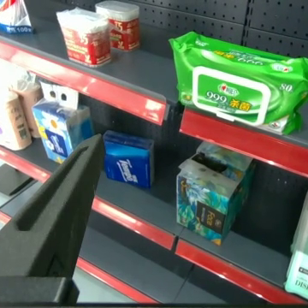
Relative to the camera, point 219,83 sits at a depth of 382 mm.
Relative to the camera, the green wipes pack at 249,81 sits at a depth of 357 mm.
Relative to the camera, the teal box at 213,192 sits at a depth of 595 mm.
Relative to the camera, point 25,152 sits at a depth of 1103 mm.
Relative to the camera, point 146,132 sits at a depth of 1012 mm.
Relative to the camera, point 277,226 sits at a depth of 728 mm.
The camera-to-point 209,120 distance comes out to 440 mm.
